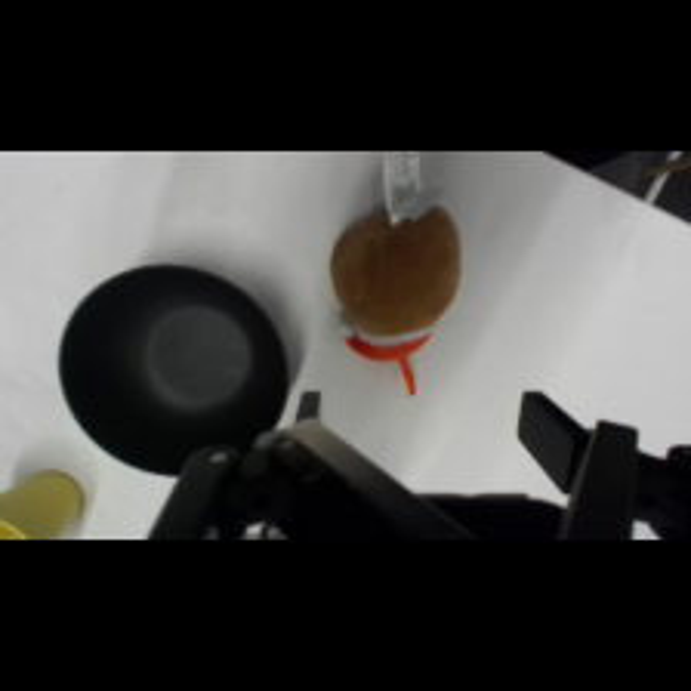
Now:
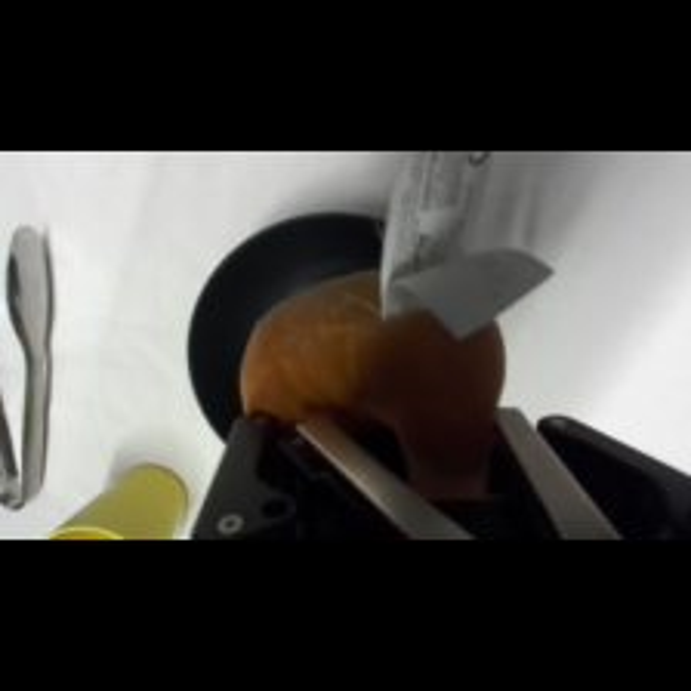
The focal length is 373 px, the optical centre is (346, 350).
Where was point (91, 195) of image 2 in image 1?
out of view
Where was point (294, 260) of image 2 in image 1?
[154, 299]
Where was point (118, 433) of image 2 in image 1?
[20, 444]
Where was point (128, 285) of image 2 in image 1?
[24, 320]
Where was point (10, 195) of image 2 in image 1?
out of view
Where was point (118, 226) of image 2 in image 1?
[15, 274]
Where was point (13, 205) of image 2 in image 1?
out of view
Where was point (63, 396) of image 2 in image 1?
out of view
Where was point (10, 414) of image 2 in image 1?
out of view
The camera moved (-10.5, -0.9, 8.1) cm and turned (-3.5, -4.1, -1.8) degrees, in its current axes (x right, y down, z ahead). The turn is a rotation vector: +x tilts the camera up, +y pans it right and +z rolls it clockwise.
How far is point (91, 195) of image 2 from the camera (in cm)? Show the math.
Match in image 1: out of view, so can't triangulate
Depth ≈ 25.5 cm
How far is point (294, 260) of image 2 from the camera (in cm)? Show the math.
Match in image 1: (154, 299)
Lens distortion: small
Without the rotation = (154, 299) rotated by (3.5, 4.1, 1.8) degrees = (187, 272)
Shift in x = 187 - 294 = -107 px
Pixels from centre = 187 - 346 = -159 px
Depth = (focal length · move right - pixels from centre · move ahead) / shift = (373 · (-10.5) - (-159) · 8.1) / (-107) = (-3916.5 - (-1287.9)) / (-107) = -2628.6 / (-107) = 24.6 cm
